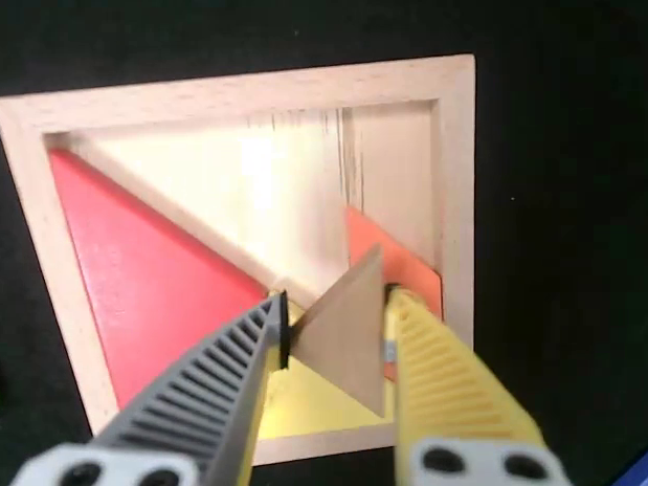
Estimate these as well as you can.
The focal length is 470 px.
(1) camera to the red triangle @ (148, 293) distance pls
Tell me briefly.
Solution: Estimated at 13.3 cm.
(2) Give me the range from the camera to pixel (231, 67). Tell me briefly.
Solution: The camera is 12.2 cm from pixel (231, 67).
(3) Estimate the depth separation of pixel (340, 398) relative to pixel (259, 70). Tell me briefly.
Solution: About 3.2 cm further away.
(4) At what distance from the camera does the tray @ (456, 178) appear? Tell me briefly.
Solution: Its depth is about 13.7 cm.
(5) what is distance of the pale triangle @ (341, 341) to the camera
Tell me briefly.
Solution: Depth: 12.4 cm.
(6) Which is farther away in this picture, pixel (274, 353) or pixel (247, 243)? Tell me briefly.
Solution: My answer is pixel (247, 243).
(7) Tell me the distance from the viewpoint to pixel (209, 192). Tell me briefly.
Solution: That's 13.3 cm.
